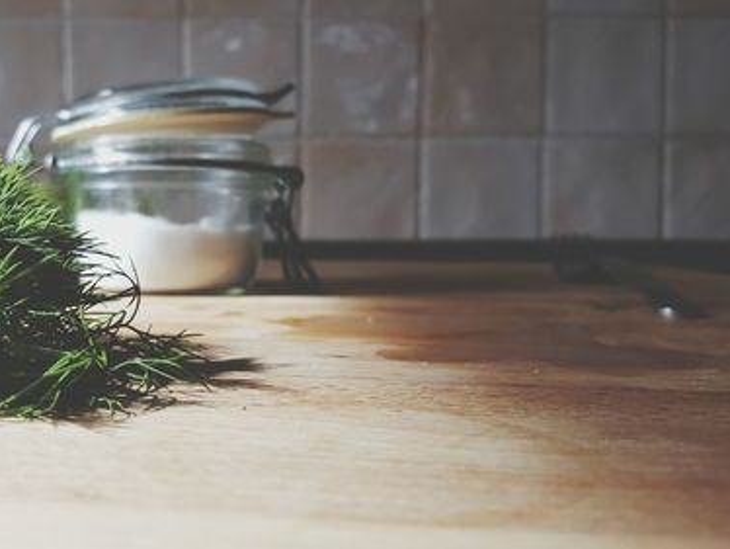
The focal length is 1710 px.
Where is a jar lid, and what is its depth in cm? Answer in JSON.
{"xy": [155, 112], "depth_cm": 95.7}
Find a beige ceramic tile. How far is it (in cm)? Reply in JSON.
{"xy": [481, 188], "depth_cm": 136.4}
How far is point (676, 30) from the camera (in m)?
1.354
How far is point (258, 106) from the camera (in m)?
0.978
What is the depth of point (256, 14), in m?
1.363
